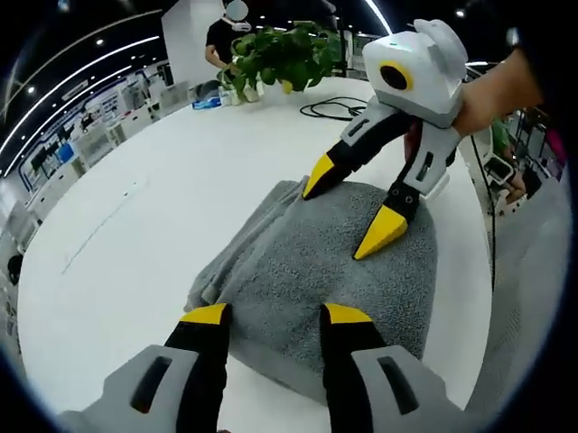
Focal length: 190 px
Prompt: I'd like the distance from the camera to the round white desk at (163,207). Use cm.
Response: 24.5

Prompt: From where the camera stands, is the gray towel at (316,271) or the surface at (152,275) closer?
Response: gray towel at (316,271)

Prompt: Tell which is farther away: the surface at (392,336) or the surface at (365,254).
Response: surface at (365,254)

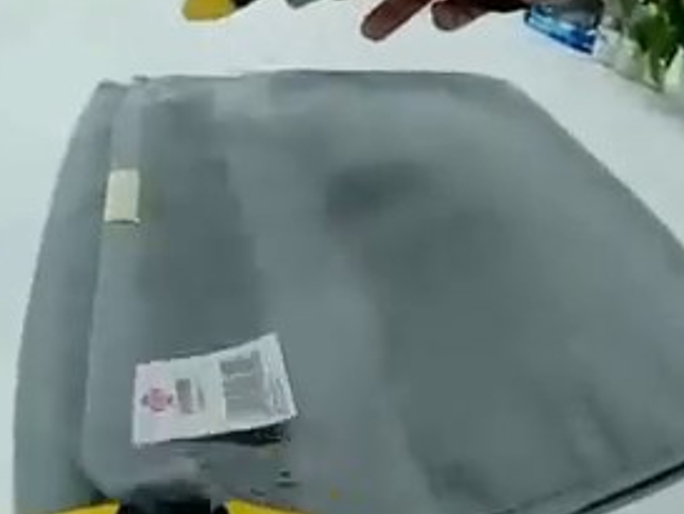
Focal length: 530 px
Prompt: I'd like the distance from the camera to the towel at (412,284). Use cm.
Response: 23.2

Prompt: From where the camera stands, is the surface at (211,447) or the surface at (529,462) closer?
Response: surface at (211,447)

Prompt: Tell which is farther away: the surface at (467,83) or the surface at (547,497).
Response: surface at (467,83)

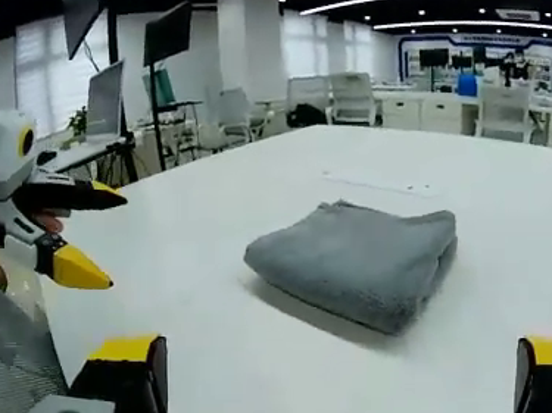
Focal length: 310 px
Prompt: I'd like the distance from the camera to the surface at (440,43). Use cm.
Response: 537.9

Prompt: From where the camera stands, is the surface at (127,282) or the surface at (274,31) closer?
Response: surface at (127,282)

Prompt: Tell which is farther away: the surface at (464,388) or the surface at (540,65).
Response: surface at (540,65)

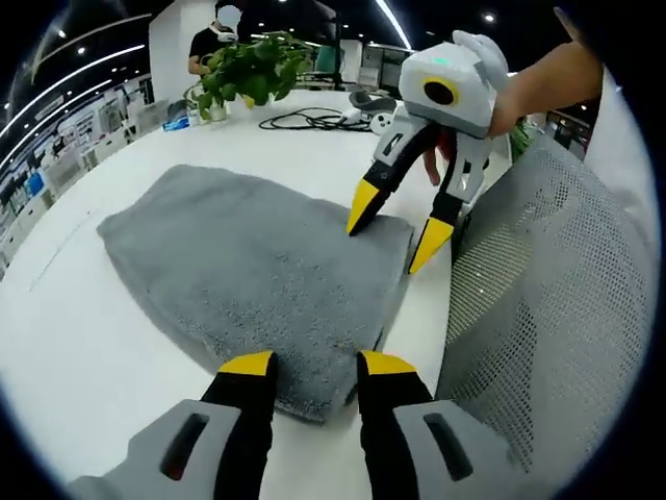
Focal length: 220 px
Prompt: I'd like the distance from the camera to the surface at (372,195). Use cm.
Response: 18.3

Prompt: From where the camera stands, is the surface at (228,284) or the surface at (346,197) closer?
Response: surface at (228,284)

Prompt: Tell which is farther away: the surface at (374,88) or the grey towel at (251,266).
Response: surface at (374,88)

